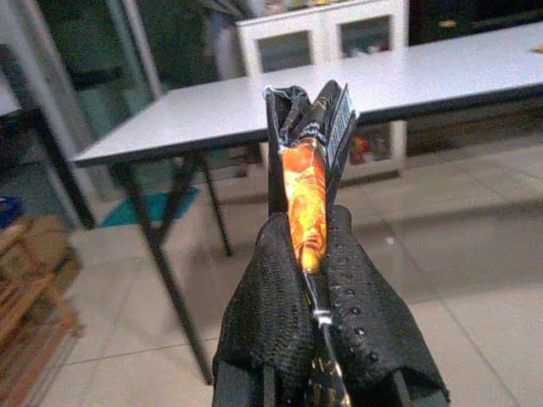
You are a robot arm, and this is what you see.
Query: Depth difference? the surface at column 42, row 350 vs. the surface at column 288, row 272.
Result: ~1.024 metres
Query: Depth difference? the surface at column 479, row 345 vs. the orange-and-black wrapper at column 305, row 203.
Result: ~0.835 metres
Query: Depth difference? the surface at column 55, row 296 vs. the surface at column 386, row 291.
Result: ~1.001 metres
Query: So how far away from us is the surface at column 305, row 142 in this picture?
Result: ~0.096 metres
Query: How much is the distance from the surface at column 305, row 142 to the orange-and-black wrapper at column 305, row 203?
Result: ~0.024 metres
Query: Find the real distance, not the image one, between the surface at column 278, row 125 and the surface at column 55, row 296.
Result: ~1.222 metres
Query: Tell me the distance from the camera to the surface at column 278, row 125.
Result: ~0.108 metres
